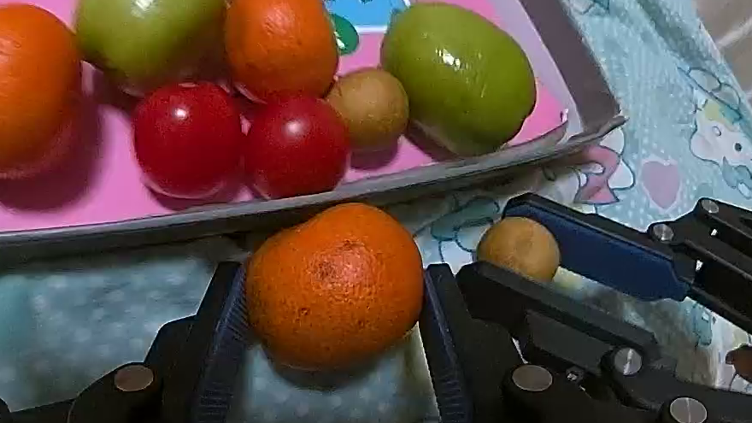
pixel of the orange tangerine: [335, 284]
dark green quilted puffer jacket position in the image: Not in frame
